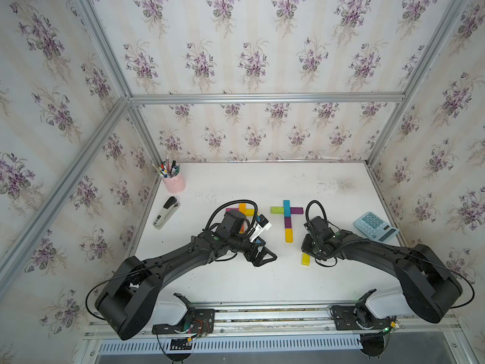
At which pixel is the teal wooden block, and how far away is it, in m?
(286, 203), 1.057 m
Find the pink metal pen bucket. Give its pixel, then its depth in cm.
(176, 184), 104.7 cm
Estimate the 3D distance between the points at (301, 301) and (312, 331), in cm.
9.9
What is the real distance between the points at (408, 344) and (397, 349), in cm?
4.1
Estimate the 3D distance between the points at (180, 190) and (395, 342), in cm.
104.0
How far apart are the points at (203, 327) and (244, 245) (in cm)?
30.3
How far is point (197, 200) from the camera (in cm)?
108.6
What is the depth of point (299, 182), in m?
1.171
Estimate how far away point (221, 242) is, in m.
0.630
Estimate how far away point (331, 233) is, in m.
0.720
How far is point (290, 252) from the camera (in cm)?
91.1
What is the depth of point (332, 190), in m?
1.124
